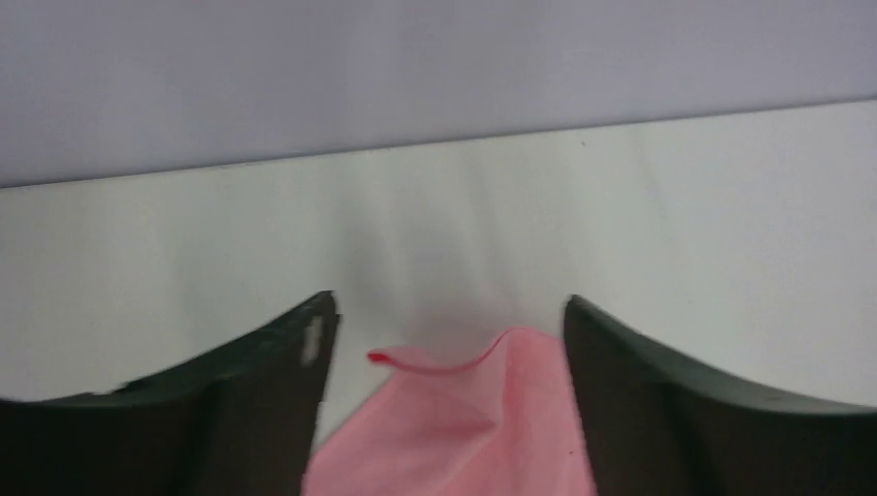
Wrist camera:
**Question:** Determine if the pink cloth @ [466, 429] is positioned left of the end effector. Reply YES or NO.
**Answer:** NO.

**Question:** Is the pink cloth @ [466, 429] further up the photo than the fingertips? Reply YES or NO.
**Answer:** NO.

